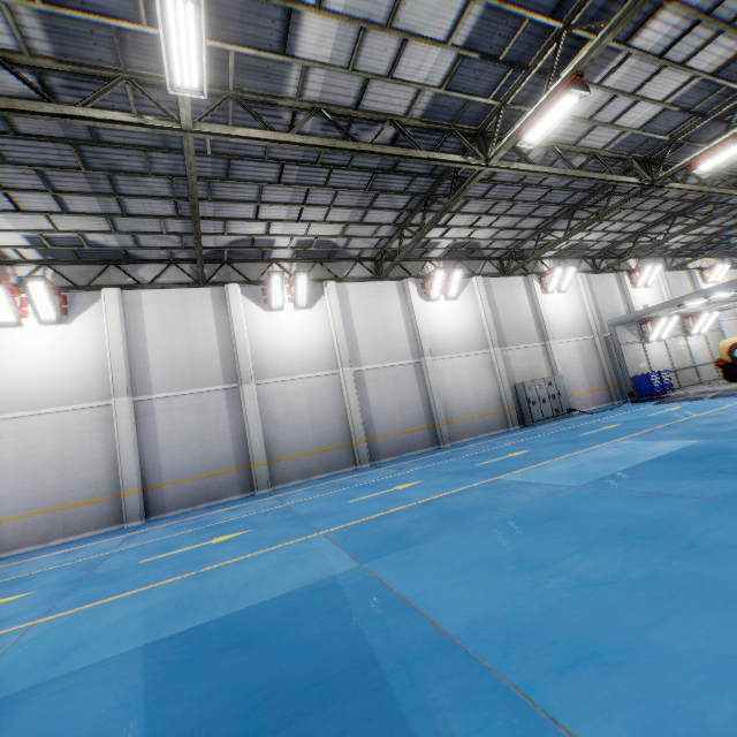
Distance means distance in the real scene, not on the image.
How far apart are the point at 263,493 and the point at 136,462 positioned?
4.22 m

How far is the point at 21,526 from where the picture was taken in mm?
10836

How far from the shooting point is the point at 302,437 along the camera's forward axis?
1436 cm

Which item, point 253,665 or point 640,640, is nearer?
point 640,640

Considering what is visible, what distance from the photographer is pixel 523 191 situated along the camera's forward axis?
14148 mm

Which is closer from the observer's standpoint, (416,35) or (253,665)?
(253,665)

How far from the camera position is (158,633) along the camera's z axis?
3.93m

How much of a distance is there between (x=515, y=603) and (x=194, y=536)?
7.66 meters

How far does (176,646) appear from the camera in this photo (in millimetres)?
3590

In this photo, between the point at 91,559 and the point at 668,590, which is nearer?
the point at 668,590

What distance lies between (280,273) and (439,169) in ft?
22.0

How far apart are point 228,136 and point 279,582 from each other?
8208 mm

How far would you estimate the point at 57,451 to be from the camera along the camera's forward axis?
11492mm

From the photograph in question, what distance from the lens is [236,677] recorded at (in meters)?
2.92

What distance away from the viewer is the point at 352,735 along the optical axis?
2.16 metres

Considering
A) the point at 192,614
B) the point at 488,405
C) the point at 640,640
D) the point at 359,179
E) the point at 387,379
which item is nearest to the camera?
the point at 640,640

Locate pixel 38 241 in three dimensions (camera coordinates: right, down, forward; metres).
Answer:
(-10.23, -3.95, 11.43)

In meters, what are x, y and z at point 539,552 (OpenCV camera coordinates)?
(1.89, 2.03, 4.07)

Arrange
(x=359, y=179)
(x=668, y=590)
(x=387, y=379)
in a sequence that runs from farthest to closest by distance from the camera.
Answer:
(x=387, y=379) > (x=359, y=179) > (x=668, y=590)

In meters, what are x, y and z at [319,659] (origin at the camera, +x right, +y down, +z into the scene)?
(-0.39, 2.32, 2.94)

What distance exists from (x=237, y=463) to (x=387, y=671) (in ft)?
38.7

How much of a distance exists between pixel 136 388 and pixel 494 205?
14923 mm

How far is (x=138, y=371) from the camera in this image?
12.8 m
